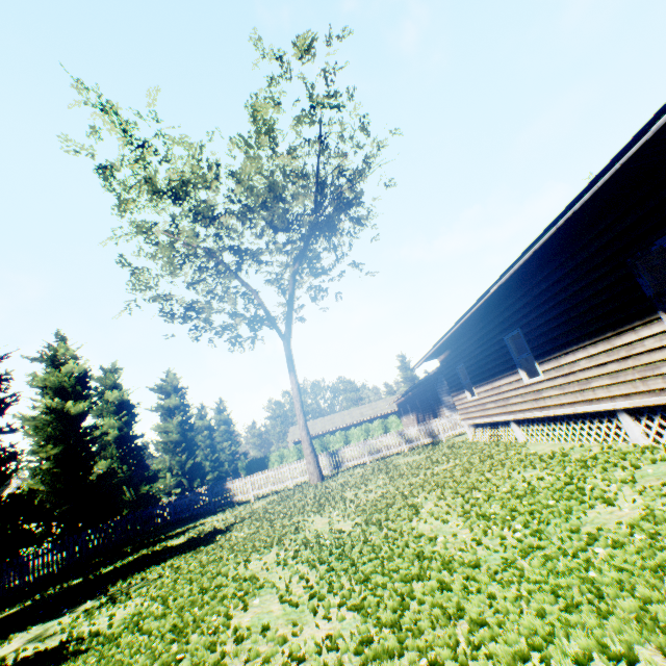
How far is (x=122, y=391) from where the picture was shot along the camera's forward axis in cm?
2553

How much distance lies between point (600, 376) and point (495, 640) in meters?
6.70

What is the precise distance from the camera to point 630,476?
18.3 feet

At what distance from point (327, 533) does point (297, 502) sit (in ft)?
19.5

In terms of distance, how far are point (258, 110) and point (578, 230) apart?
1651 centimetres

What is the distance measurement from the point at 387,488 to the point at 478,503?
15.1ft

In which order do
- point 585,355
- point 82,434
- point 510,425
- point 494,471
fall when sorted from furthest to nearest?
1. point 82,434
2. point 510,425
3. point 494,471
4. point 585,355

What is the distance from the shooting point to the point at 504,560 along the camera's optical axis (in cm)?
413

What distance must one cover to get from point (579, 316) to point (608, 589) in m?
6.17

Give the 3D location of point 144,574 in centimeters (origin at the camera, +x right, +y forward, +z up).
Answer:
(-513, 905, -657)

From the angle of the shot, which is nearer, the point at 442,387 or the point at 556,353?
the point at 556,353

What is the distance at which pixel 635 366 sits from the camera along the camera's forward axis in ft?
21.5

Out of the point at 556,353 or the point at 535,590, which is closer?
the point at 535,590

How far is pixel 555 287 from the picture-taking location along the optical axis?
8039 millimetres

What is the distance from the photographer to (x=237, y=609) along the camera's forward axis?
514cm

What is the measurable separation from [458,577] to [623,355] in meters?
5.72

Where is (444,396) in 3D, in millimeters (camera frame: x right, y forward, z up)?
(8524, 25375, -4877)

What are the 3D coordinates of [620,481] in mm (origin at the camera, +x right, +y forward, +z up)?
(4627, 5355, -2385)

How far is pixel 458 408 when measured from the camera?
1684cm

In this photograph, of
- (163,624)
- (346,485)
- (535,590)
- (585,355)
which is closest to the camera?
(535,590)

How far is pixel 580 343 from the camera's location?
777 centimetres

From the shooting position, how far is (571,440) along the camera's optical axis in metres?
9.52

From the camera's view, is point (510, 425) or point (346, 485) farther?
point (346, 485)
